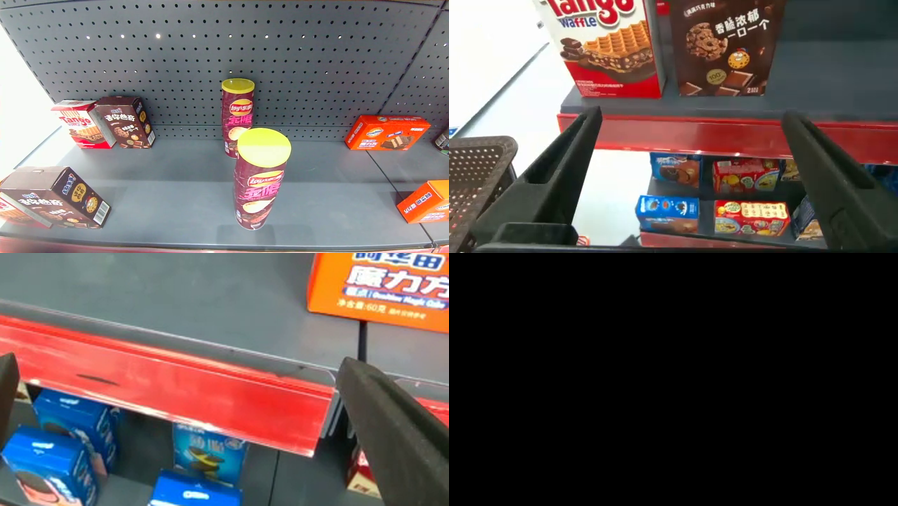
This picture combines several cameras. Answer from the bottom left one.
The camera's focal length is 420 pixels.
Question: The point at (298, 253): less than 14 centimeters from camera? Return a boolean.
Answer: False

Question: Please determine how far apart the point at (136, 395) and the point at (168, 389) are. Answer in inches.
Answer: 0.9 inches or so.

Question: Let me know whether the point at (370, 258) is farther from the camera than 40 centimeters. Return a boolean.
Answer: False

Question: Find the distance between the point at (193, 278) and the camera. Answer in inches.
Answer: I'd say 10.5 inches.

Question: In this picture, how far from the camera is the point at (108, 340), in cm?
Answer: The camera is 23.2 centimeters from the point at (108, 340).

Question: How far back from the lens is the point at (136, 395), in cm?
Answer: The point at (136, 395) sits about 24.7 centimeters away.

